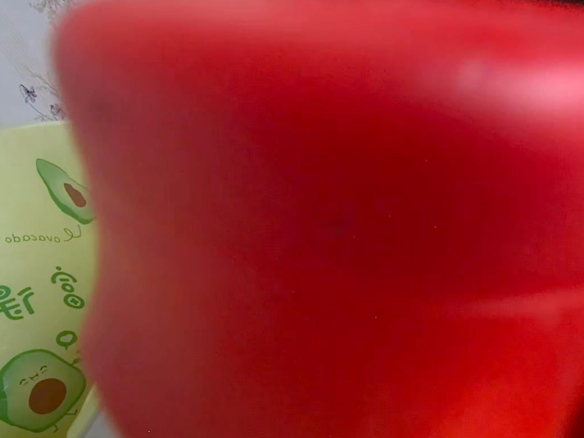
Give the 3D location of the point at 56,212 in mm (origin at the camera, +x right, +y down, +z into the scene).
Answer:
(-163, -4, 300)

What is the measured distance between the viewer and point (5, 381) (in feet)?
1.095

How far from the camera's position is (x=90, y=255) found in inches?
12.49

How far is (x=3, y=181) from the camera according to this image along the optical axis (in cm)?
29.1

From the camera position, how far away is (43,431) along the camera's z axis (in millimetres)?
350

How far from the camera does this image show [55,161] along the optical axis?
28.2 cm

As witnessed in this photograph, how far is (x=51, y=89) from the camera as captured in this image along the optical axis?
0.653m

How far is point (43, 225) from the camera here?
1.003 ft

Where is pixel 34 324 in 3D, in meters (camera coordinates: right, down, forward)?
(-0.201, 0.080, 0.338)

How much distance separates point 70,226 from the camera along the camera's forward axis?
305mm

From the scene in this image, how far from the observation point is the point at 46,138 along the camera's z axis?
0.907ft
